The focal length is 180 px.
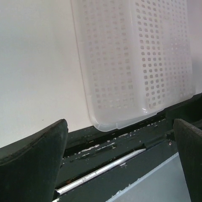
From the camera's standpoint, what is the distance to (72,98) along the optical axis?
1.051 feet

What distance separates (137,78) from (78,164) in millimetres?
184

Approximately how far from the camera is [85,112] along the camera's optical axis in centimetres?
33.8

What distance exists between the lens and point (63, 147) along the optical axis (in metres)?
0.141

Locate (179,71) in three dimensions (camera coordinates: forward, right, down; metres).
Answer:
(0.352, 0.159, -0.060)

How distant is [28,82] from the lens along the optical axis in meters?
0.277

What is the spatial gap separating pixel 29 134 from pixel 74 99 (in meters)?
0.091

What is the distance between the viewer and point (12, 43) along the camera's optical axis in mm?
264

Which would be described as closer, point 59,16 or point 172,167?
point 59,16

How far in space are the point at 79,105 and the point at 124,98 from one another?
0.085 metres

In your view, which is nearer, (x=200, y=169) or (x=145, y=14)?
(x=200, y=169)

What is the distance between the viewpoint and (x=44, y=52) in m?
0.291

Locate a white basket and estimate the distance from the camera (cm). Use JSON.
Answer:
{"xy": [132, 55], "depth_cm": 27.3}

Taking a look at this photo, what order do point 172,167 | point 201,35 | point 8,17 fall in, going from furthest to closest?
point 201,35 → point 172,167 → point 8,17

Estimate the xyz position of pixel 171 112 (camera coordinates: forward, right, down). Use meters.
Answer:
(0.382, 0.156, 0.025)

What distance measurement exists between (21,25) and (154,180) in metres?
0.454

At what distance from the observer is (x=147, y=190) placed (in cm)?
44.7

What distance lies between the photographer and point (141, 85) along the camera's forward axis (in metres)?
0.280
